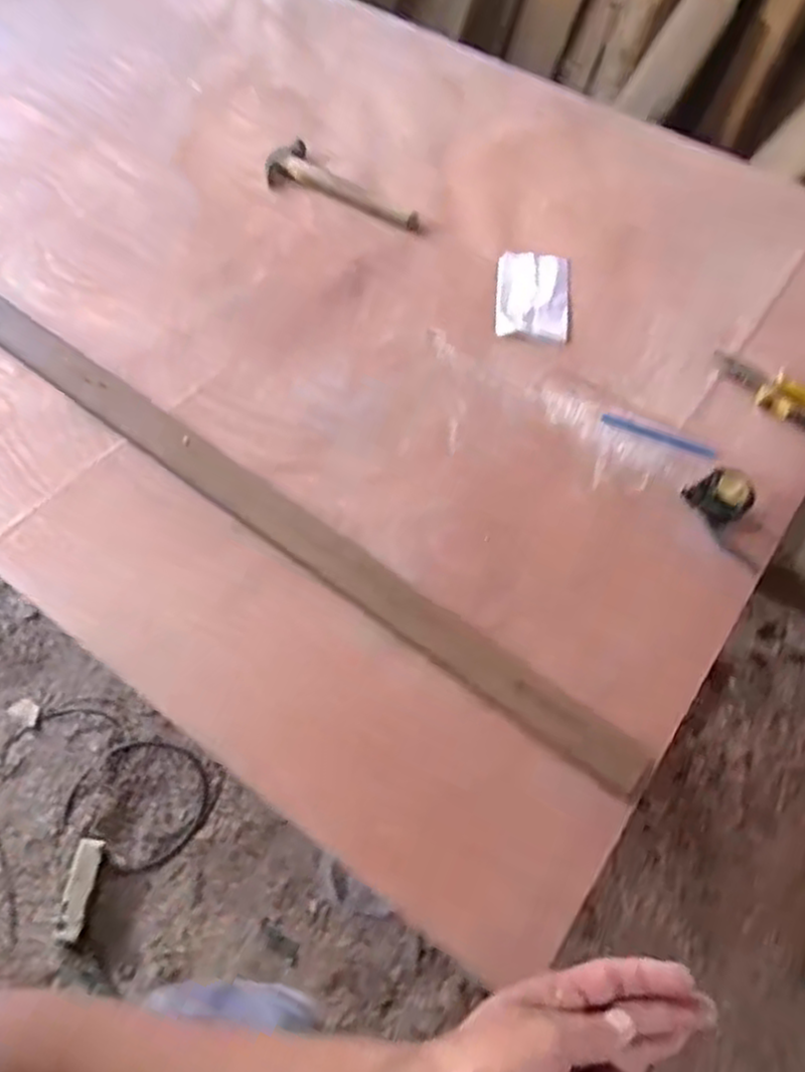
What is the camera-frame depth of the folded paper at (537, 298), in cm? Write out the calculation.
Opposite edges: (533, 252), (533, 339)
Actual size across the view: about 12.1 cm
Size in the image = 339 - 252 = 87 px
Focal length: about 740 px
Depth = focal length * actual size / size in the image = 740 * 12.1 / 87 = 102.9 cm
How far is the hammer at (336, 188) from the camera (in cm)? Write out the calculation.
Opposite edges: (265, 165), (417, 214)
Actual size across the view: about 24.1 cm
Size in the image = sqrt((417 - 265)^2 + (214 - 165)^2) = 160 px
Depth = focal length * actual size / size in the image = 740 * 24.1 / 160 = 111.5 cm
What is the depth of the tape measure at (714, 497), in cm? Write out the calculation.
Opposite edges: (697, 512), (749, 480)
Actual size across the view: about 6.8 cm
Size in the image = sqrt((749 - 697)^2 + (512 - 480)^2) = 61 px
Depth = focal length * actual size / size in the image = 740 * 6.8 / 61 = 82.5 cm
